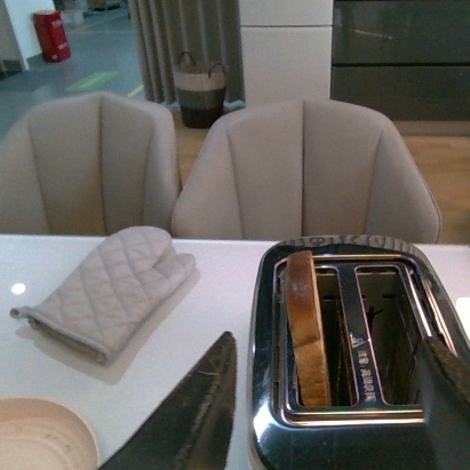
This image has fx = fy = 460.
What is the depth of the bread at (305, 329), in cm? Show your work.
Real size ≈ 2.2 cm
Edges: (289, 332), (322, 328)
Size in the image = √((322 − 289)² + (332 − 328)²) = 33 px
Distance = focal length × real size ÷ size in the image = 460 × 2.2 ÷ 33 = 30.7 cm
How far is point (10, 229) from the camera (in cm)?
97.7
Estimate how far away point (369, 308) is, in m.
0.43
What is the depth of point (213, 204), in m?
0.88
